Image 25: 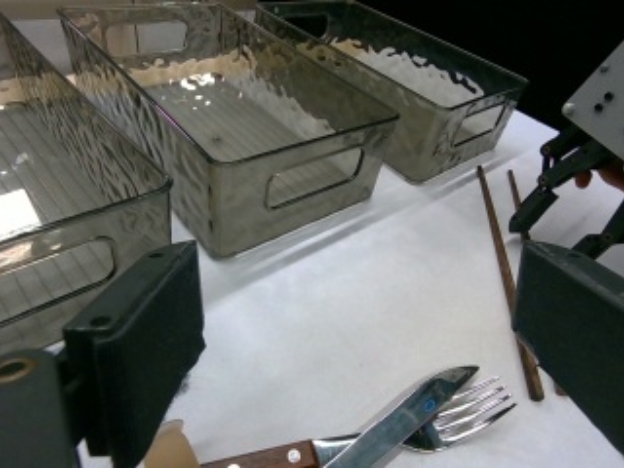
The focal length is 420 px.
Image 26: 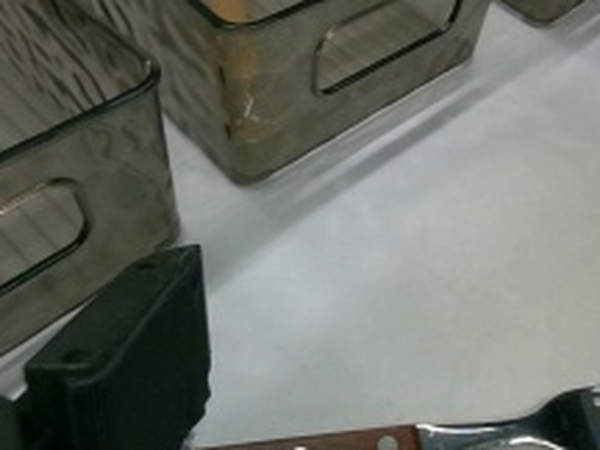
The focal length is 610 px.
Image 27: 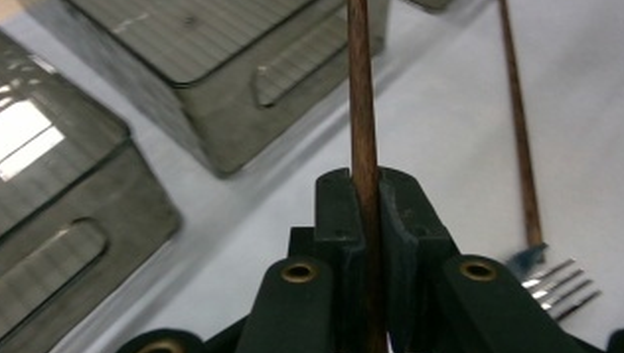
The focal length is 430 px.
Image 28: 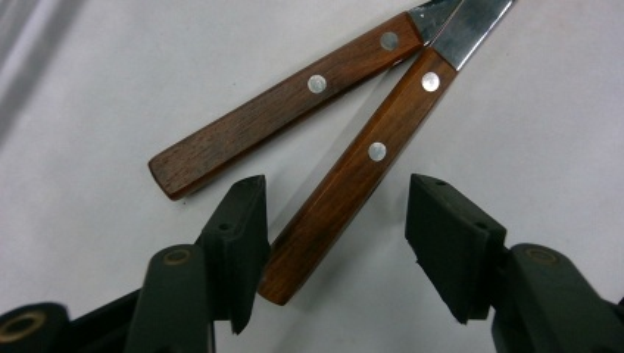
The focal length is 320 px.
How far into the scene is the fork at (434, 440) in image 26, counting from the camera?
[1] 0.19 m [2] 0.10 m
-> 1
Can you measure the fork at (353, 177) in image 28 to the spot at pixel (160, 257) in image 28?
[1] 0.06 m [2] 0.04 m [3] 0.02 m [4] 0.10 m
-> 1
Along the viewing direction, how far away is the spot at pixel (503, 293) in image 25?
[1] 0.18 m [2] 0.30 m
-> 2
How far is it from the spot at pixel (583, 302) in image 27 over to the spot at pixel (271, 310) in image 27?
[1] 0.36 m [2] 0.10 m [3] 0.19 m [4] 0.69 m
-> 3
